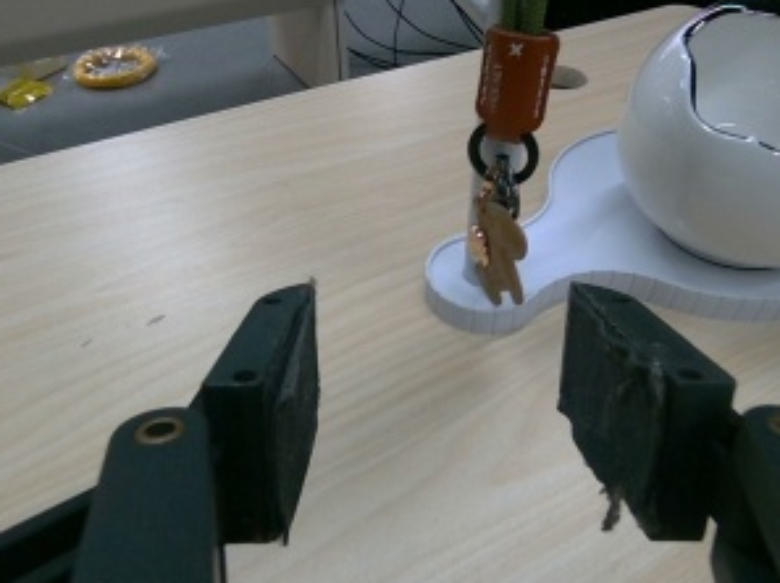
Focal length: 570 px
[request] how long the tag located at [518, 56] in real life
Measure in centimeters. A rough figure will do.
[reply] roughly 4 cm
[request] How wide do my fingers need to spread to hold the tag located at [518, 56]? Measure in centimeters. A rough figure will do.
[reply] roughly 2 cm
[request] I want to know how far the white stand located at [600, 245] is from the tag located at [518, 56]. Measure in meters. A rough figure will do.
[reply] roughly 0.14 m
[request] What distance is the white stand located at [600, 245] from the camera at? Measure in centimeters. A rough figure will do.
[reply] roughly 30 cm
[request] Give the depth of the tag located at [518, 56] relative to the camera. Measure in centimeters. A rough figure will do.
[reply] roughly 19 cm
